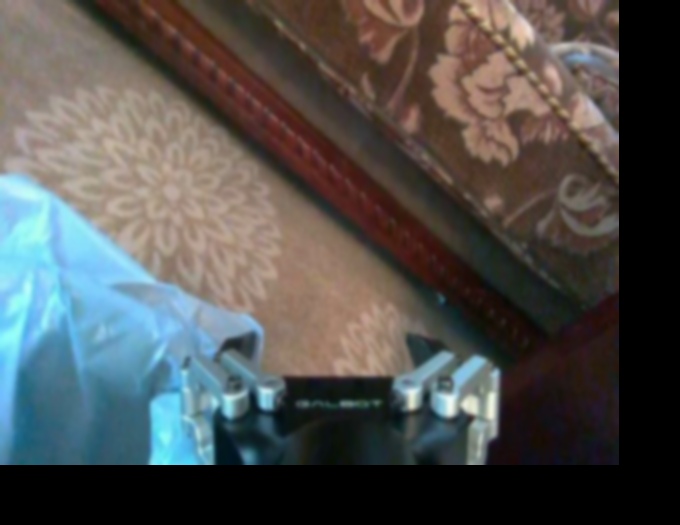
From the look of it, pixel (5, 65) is 52.0 cm from the camera.
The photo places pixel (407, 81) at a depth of 48.7 cm.
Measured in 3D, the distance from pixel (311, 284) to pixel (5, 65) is 60.0 cm.
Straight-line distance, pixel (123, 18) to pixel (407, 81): 55.2 cm.
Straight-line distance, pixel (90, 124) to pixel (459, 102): 62.9 cm.
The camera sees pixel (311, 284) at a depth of 65.7 cm.
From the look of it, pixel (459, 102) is 48.9 cm from the camera.
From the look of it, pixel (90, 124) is 55.4 cm from the camera.
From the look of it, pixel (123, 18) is 61.1 cm from the camera.
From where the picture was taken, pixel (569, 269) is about 58.0 cm away.
